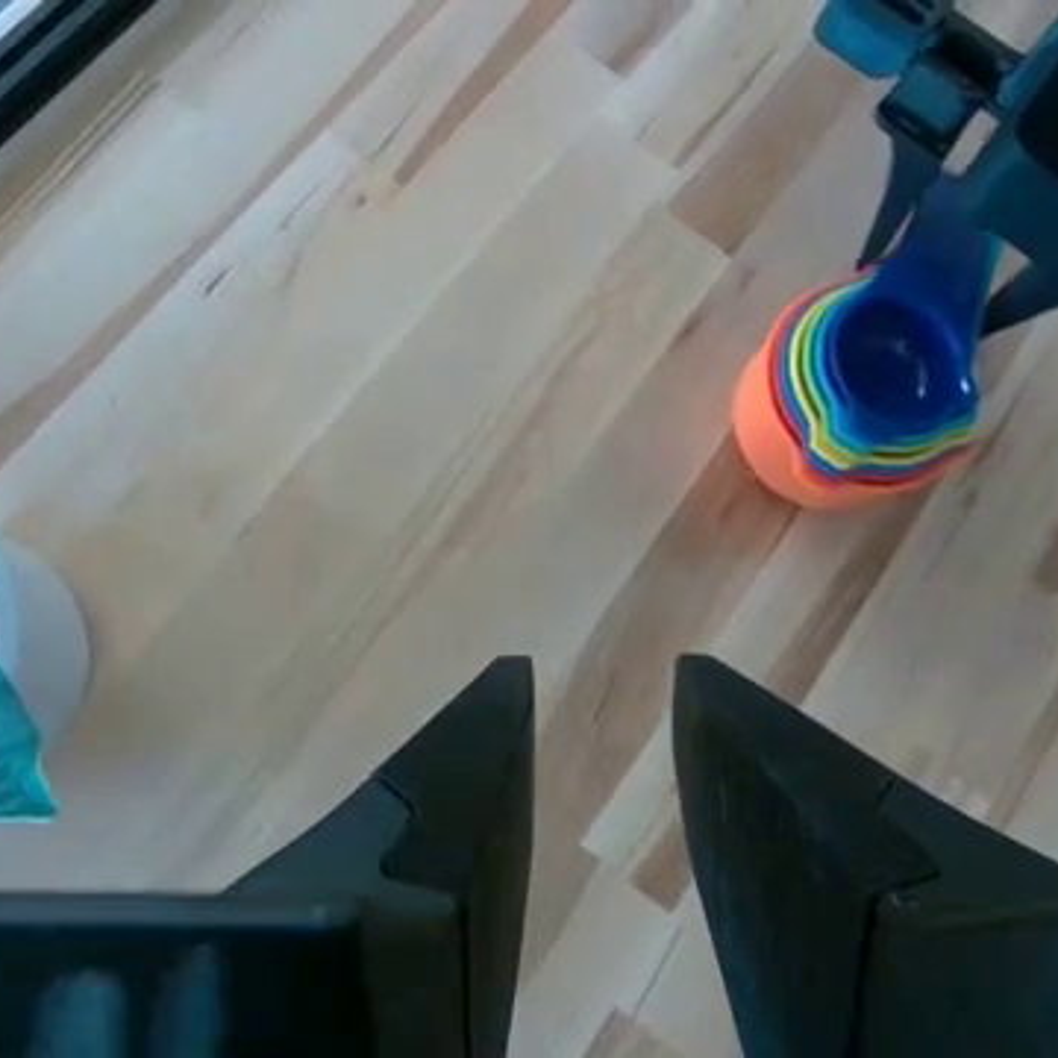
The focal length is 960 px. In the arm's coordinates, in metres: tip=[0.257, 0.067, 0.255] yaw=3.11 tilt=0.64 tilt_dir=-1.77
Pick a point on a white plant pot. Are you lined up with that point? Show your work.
White plant pot: pixel (30, 633)
Where the gripper would land, going straight down: (468, 776)
Offset right in the image ≈ -0.146 m
Offset up in the image ≈ 0.042 m
Image right, in the arm's axes = (cos(yaw), sin(yaw)) = (cos(3.11), sin(3.11)) = (-1.000, 0.032)
Image up, in the arm's axes = (-sin(yaw), cos(yaw)) = (-0.032, -1.000)
Move = offset right × image right + offset up × image up = -0.146 × (-1.000, 0.032) + 0.042 × (-0.032, -1.000) = (0.145, -0.047) m
New position = tip + move = (0.257, 0.067) + (0.145, -0.047) = (0.402, 0.020) m
Distance to move = √(0.145² + (-0.047)²) = 0.152 m
Lined up (within 0.02 m)? 0.152 ≥ 0.02, so no
